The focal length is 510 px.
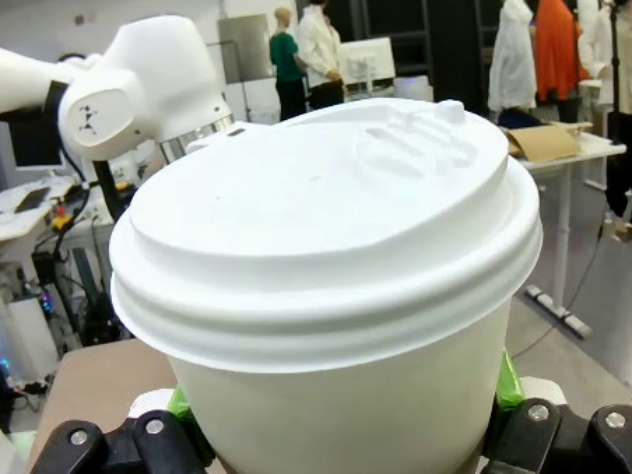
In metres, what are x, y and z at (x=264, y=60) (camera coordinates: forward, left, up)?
(5.814, 0.617, 2.095)

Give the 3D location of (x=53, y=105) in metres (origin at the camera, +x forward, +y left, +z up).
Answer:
(0.505, 0.294, 0.144)

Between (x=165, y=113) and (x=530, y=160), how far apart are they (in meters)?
1.490

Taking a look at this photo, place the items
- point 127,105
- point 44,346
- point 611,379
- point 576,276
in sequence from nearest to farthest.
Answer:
point 127,105 → point 611,379 → point 44,346 → point 576,276

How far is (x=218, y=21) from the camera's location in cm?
566.2

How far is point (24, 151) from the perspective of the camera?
2.779 meters

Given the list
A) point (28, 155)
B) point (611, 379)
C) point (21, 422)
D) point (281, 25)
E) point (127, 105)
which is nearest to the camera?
point (127, 105)

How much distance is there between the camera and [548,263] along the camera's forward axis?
2699mm

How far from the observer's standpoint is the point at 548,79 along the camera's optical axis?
3975 mm

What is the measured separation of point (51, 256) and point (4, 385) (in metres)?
0.662

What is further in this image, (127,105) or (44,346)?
(44,346)

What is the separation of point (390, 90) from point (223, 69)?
2.011 meters

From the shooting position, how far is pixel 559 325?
2.188m

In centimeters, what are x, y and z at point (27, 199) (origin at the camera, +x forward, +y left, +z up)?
(246.7, 157.5, 19.1)

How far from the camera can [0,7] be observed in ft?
16.518

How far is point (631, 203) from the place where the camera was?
2957 millimetres

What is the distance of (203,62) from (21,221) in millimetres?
2058

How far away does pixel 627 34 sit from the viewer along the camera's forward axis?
7.621 ft

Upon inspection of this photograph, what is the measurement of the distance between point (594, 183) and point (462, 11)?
11.469ft

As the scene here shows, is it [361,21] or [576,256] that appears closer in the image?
[576,256]

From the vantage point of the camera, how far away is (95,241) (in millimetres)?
2122

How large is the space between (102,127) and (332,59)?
3.840m

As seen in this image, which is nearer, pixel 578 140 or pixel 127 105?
pixel 127 105
